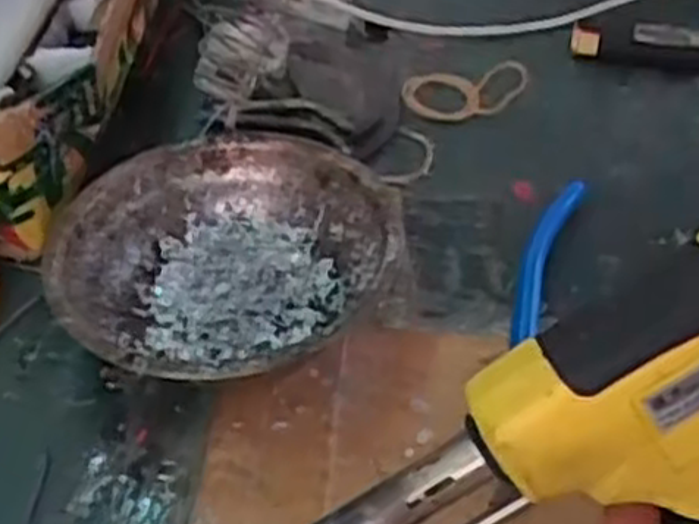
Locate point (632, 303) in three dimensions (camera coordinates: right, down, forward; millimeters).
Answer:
(63, 9, 240)

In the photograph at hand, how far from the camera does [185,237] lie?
16.91 inches

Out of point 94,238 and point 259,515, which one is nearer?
point 259,515

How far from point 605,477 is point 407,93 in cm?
28.8

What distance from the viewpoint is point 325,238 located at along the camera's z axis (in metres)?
0.422

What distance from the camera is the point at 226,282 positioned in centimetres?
40.7

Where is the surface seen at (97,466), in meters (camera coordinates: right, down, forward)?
(-0.088, 0.072, 0.364)

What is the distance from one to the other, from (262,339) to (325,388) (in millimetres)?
31

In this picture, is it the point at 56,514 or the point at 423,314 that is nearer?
the point at 56,514

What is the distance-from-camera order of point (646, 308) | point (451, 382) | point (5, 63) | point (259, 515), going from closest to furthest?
point (646, 308) < point (259, 515) < point (451, 382) < point (5, 63)

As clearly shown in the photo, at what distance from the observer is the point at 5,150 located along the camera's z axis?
39.8 cm

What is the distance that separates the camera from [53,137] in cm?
41.8

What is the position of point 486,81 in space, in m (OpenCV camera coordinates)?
(0.065, -0.086, 0.504)

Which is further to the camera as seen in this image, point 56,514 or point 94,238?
point 94,238

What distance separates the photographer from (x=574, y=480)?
0.789 ft

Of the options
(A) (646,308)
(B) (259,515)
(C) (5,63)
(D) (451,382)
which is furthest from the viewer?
(C) (5,63)

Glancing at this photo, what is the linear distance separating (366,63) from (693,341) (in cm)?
32.7

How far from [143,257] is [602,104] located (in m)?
0.225

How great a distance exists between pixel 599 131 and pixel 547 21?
3.25 inches

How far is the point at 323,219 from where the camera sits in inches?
16.67

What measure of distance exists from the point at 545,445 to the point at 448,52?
0.331 metres

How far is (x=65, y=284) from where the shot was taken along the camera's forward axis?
1.219 ft

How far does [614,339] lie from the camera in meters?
0.234
